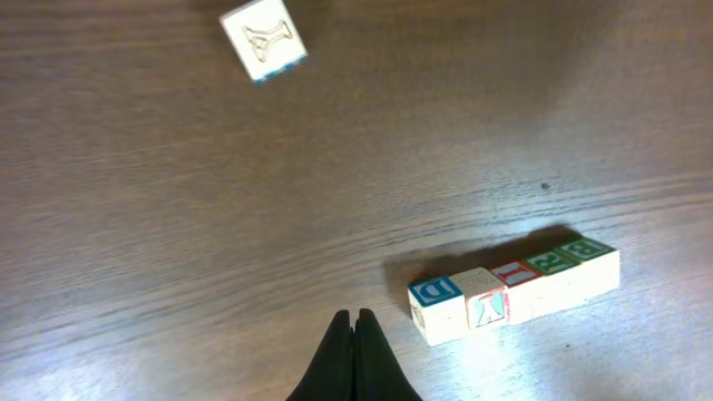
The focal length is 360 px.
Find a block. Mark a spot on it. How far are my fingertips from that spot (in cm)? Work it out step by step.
Where the fingertips would meet: pixel (353, 329), depth ≈ 9.5 cm
Block: pixel (259, 26), depth ≈ 17.1 cm
Ahead = object depth - fingertip depth = 17.1 - 9.5 = 7.6 cm
Right of the fingertips ≈ -4.6 cm
Down from the fingertips ≈ -11.7 cm
Total distance = √(ahead² + right² + down²) = √(7.6² + (-4.6)² + (-11.7)²) = 14.7 cm
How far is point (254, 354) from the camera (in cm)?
24.5
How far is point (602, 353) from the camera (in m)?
0.323
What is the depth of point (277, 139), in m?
0.215
